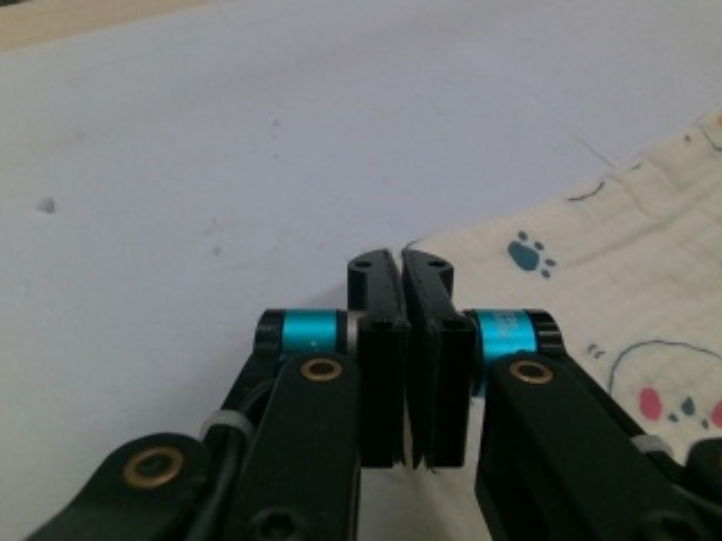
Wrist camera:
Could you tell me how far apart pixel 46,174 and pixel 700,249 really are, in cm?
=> 22.8 cm
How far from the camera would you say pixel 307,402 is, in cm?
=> 6.4 cm
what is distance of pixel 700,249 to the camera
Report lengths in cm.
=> 17.3 cm
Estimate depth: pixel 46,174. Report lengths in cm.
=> 16.3 cm
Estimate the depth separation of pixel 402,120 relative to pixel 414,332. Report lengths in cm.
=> 10.8 cm
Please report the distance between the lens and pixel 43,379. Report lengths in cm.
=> 12.5 cm
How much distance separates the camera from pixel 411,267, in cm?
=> 10.1 cm
